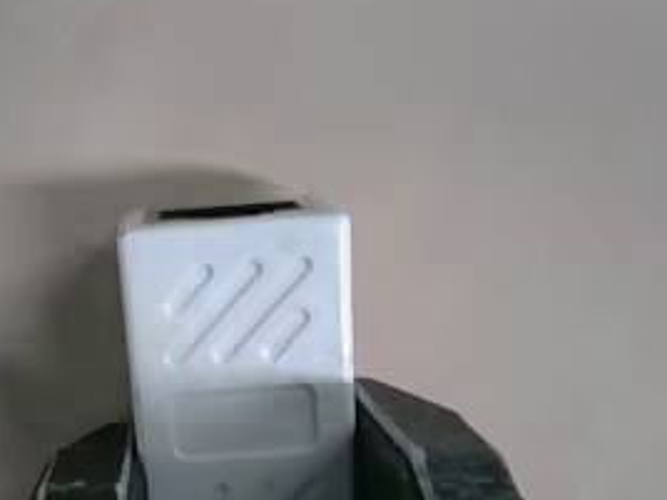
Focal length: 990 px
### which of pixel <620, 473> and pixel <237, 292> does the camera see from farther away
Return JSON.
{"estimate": "pixel <620, 473>"}

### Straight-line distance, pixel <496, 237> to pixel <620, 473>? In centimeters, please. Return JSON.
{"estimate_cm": 2.9}

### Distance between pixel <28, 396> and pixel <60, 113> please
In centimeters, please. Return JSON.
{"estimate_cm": 2.8}

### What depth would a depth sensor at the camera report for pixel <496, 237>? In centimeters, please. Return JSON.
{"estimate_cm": 10.7}

